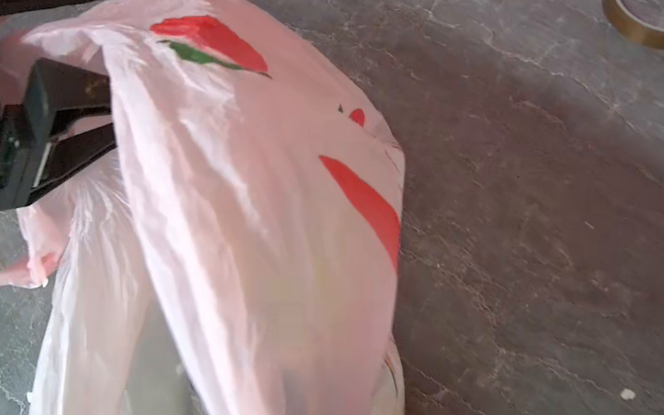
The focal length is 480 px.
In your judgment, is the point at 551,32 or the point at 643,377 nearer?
the point at 643,377

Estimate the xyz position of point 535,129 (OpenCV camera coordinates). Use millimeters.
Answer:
(160, -61, 388)

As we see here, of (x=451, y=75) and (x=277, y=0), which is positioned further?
(x=277, y=0)

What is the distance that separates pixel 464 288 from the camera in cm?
35.2

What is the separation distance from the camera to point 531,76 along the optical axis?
405mm

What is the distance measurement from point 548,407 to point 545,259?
3.38 inches

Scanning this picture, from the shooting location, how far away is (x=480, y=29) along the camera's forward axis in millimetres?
430

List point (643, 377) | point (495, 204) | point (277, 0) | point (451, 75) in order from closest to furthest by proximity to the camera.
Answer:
point (643, 377) < point (495, 204) < point (451, 75) < point (277, 0)

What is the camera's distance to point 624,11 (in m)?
0.399

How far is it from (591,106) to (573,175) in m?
0.061

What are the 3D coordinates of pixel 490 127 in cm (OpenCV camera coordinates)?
(12.7, -6.3, 39.3)

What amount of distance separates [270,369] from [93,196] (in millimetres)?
180

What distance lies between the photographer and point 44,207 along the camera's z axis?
0.728ft

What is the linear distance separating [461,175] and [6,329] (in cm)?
38.0

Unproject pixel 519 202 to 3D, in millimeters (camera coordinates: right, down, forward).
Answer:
(137, -7, 368)

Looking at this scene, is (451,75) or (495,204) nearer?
(495,204)

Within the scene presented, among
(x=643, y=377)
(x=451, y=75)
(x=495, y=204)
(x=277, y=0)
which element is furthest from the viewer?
(x=277, y=0)

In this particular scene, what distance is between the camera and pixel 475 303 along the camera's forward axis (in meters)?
0.348

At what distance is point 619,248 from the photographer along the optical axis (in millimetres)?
349

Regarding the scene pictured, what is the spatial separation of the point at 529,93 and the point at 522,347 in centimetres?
18.7

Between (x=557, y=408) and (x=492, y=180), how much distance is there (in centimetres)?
14.3

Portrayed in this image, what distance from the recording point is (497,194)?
0.373m

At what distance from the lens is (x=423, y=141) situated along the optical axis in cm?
39.6
